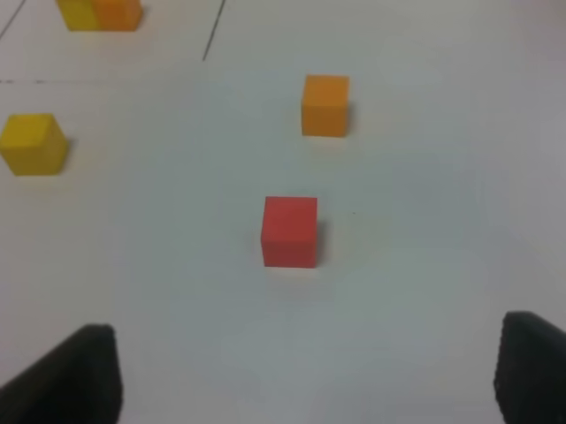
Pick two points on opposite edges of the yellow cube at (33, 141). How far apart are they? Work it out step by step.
True size ≈ 5.3 cm
Endpoints: (33, 114), (34, 174)
Size in pixels = √((34 − 33)² + (174 − 114)²) = 60 px
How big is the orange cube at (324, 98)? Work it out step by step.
True size ≈ 5.3 cm
Endpoints: (324, 135), (325, 76)
Size in pixels = √((325 − 324)² + (135 − 76)²) = 59 px
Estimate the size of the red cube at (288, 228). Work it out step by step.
True size ≈ 5.4 cm
Endpoints: (288, 266), (289, 197)
Size in pixels = √((289 − 288)² + (266 − 197)²) = 69 px
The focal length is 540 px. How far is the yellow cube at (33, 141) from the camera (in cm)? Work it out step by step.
Depth = focal length × true size ÷ size in pixels = 540 × 5.3 ÷ 60 = 47.7 cm
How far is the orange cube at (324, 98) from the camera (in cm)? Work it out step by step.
Depth = focal length × true size ÷ size in pixels = 540 × 5.3 ÷ 59 = 48.5 cm
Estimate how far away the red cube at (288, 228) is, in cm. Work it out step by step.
Depth = focal length × true size ÷ size in pixels = 540 × 5.4 ÷ 69 = 42.3 cm
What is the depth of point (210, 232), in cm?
44.1
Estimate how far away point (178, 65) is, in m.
0.578
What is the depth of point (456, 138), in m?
0.503
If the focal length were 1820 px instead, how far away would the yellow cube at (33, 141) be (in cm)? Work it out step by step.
Depth = focal length × true size ÷ size in pixels = 1820 × 5.3 ÷ 60 = 160.8 cm
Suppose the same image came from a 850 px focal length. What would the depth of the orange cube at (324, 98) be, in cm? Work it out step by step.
Depth = focal length × true size ÷ size in pixels = 850 × 5.3 ÷ 59 = 76.4 cm
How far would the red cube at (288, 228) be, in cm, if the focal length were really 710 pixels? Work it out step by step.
Depth = focal length × true size ÷ size in pixels = 710 × 5.4 ÷ 69 = 55.6 cm
